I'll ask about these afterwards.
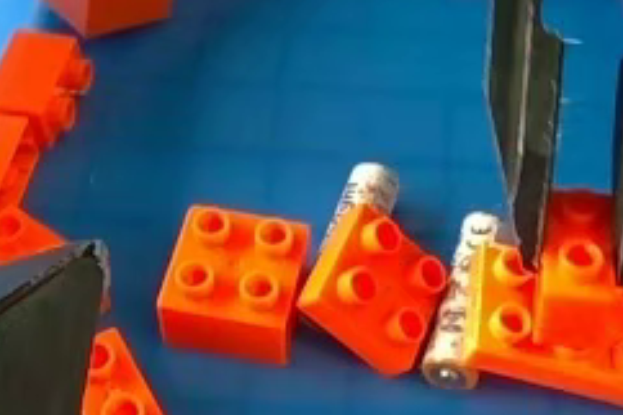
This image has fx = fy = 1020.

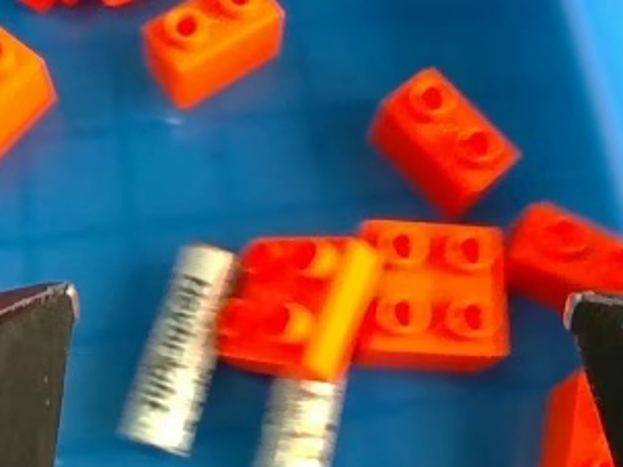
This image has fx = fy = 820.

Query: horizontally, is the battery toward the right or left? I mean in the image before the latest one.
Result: Right.
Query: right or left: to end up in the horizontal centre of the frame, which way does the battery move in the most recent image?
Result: Right.
